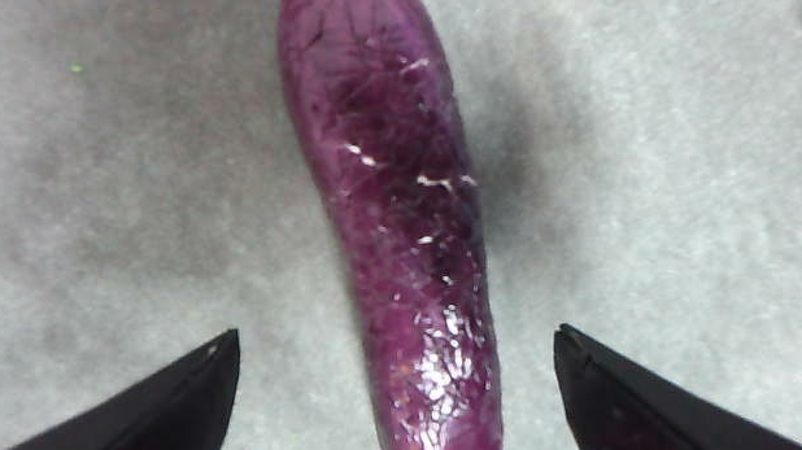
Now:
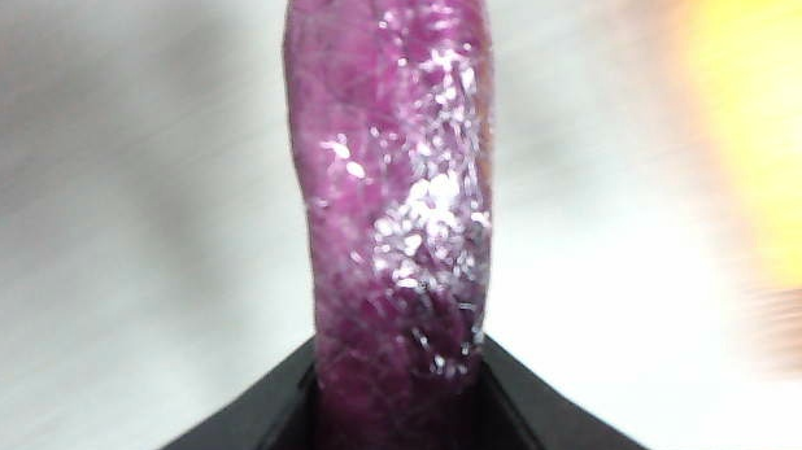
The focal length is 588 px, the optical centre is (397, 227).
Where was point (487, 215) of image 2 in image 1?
moved
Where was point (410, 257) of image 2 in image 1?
moved
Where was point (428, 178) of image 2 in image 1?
moved
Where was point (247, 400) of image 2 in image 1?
on the gripper
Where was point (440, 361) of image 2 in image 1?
moved
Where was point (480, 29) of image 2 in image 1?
moved
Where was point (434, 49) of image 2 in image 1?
moved
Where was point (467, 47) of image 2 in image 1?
moved
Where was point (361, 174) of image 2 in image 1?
moved
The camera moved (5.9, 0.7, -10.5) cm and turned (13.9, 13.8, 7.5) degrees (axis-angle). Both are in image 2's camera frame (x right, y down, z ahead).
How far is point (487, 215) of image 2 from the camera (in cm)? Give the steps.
In image 1: it moved, so can't triangulate
Estimated depth ≈ 9.0 cm
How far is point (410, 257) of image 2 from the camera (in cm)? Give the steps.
In image 1: it moved, so can't triangulate
Estimated depth ≈ 8.6 cm
